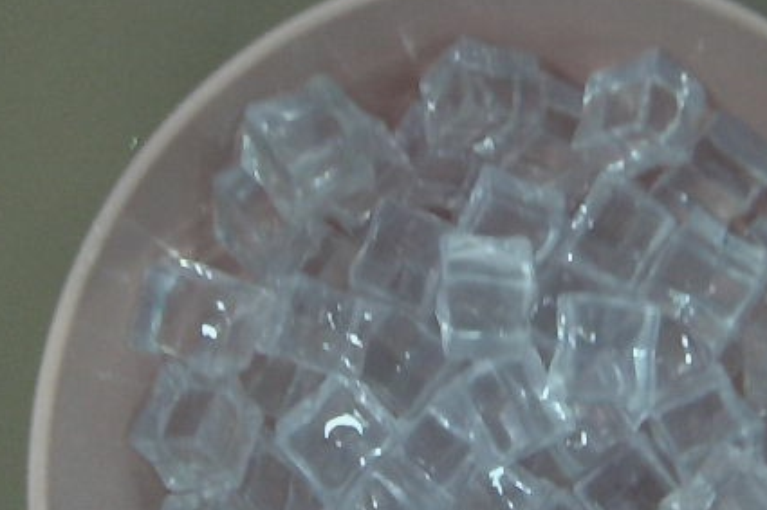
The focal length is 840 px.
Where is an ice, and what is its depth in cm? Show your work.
Position in the image: (195, 429)
Edge pixels: (169, 490), (217, 380)
Apparent size = √((217 − 169)² + (490 − 380)²) = 120 px
Real size ≈ 2.8 cm
Depth = focal length × real size / apparent size = 840 × 2.8 / 120 = 19.6 cm
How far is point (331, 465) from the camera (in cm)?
20.3
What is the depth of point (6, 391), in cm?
24.9
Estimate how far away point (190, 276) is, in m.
0.191
